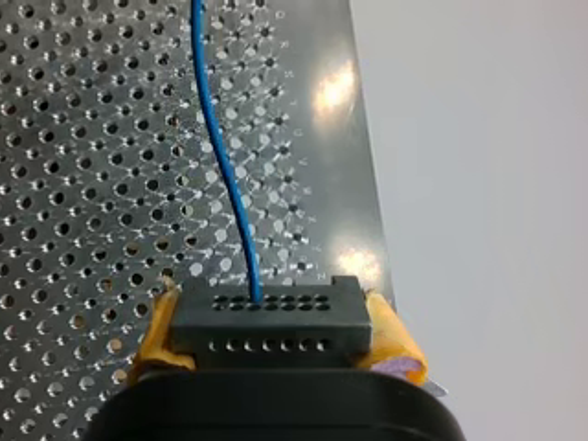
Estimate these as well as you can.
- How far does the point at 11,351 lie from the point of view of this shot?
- 33.9 centimeters.
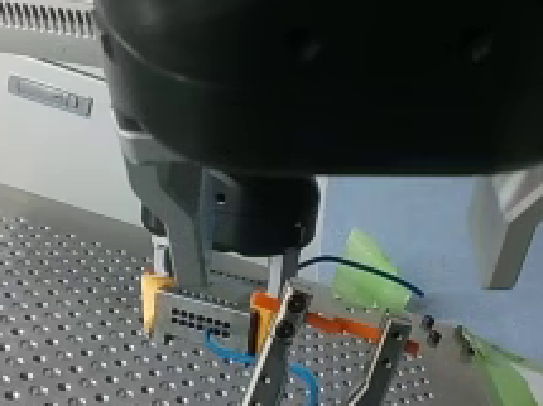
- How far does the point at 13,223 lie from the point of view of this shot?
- 58.1 centimeters.
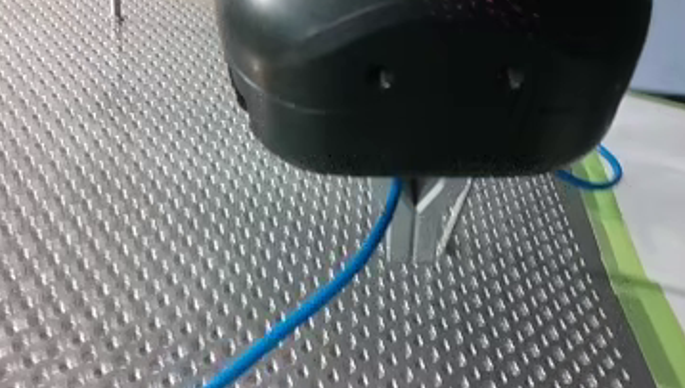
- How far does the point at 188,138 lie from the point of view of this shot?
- 55.5 centimeters.
